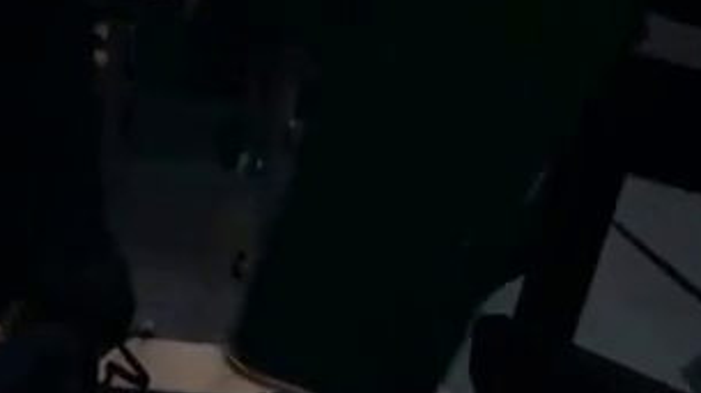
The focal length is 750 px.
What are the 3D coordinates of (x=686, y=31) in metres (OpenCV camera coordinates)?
(0.076, -0.038, 0.188)

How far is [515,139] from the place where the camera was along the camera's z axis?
0.315 feet

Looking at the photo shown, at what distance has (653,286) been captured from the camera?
126.23 inches

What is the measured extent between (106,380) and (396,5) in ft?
1.984

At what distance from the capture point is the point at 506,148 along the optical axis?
3.82 inches

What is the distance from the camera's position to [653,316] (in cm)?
293.4

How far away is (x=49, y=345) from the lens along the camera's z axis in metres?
0.087

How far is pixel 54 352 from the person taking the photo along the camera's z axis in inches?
3.43

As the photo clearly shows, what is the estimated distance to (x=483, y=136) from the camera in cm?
9.7

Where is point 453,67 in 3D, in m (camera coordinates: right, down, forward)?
(0.012, -0.016, 0.095)

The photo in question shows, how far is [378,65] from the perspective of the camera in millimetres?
95

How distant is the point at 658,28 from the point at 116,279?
1.432 ft

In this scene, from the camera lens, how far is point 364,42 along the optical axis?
0.094 m

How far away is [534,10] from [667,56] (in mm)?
111

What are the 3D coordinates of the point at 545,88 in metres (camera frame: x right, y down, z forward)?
(0.023, -0.013, 0.094)
